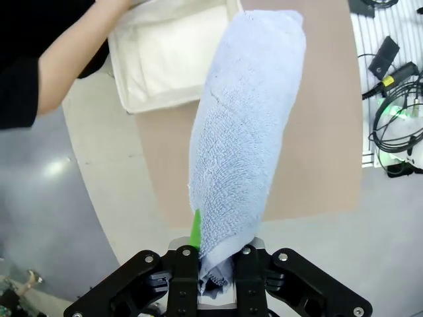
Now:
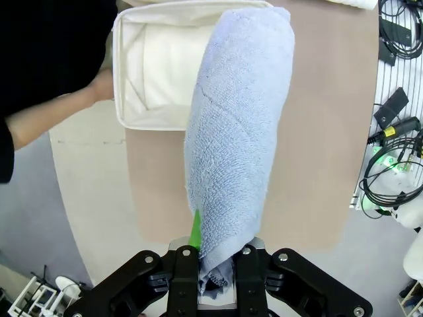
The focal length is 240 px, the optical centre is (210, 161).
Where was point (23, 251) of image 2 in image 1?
[66, 277]
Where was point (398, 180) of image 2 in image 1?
[407, 125]
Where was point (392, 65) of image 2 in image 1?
[373, 17]
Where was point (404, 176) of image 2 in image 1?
[412, 121]
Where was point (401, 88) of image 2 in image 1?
[389, 36]
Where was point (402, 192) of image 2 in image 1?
[412, 136]
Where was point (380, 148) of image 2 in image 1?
[383, 99]
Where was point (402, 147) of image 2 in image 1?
[406, 93]
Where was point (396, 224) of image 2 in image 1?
out of view
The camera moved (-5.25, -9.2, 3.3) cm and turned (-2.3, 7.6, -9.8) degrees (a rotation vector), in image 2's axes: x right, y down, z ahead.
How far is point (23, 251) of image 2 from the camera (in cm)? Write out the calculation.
Same point in image 1: (66, 277)
Lens distortion: too large to triangulate
Depth ≈ 214.4 cm
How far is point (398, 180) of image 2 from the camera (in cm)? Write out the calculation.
Same point in image 1: (407, 125)
Lens distortion: too large to triangulate
Depth ≈ 56.2 cm
